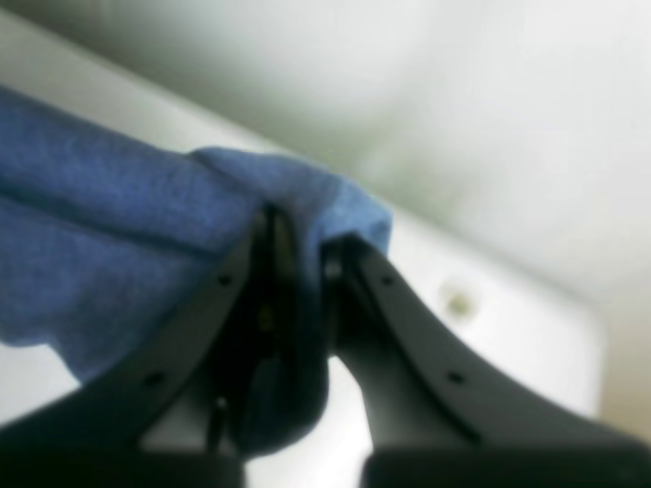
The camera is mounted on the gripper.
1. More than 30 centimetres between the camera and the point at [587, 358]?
Yes.
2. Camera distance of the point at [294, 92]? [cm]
54.5
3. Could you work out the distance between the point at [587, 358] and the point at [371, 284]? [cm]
65.1
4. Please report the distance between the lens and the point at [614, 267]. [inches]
21.4
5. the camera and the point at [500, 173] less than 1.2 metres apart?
Yes.
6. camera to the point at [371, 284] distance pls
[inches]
3.3
